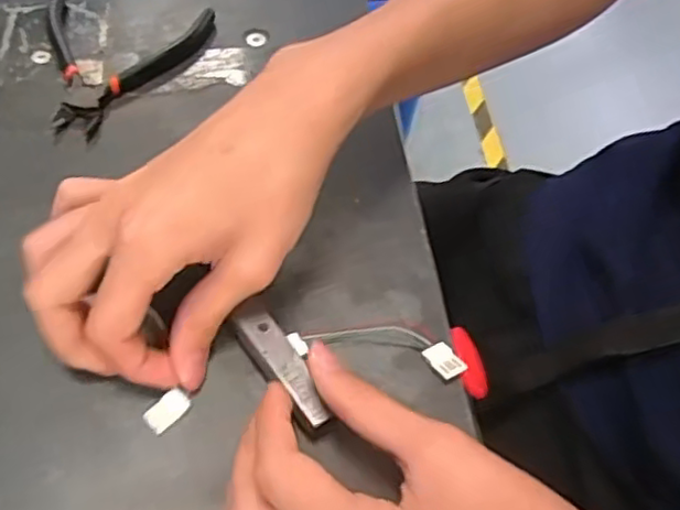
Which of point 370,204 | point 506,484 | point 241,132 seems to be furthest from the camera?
point 370,204

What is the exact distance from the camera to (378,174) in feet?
1.243

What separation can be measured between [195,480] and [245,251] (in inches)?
3.80

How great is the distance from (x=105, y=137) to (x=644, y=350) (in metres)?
0.327

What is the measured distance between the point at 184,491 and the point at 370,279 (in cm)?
13.1

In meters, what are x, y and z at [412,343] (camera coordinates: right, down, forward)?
(0.032, 0.040, 0.328)

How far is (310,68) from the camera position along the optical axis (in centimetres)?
29.2

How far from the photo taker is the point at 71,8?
438 mm

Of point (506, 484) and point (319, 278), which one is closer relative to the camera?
point (506, 484)

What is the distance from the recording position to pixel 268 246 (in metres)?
0.286

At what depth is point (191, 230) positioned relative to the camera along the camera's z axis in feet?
0.862

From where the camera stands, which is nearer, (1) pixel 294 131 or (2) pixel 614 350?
(1) pixel 294 131

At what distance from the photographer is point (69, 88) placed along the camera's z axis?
392 mm

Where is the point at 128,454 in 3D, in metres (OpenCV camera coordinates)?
(-0.088, 0.083, 0.286)

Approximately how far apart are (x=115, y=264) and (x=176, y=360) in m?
0.059

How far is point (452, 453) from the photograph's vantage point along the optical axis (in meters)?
0.250

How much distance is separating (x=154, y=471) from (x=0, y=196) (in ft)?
0.552

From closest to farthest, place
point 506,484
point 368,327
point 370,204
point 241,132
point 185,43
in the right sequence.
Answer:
1. point 506,484
2. point 241,132
3. point 368,327
4. point 370,204
5. point 185,43

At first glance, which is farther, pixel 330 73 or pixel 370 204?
pixel 370 204

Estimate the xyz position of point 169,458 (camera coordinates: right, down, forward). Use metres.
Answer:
(-0.071, 0.085, 0.288)

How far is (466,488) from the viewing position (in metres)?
0.238

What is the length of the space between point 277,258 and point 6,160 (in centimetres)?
18.0

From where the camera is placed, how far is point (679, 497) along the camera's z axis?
40.0cm
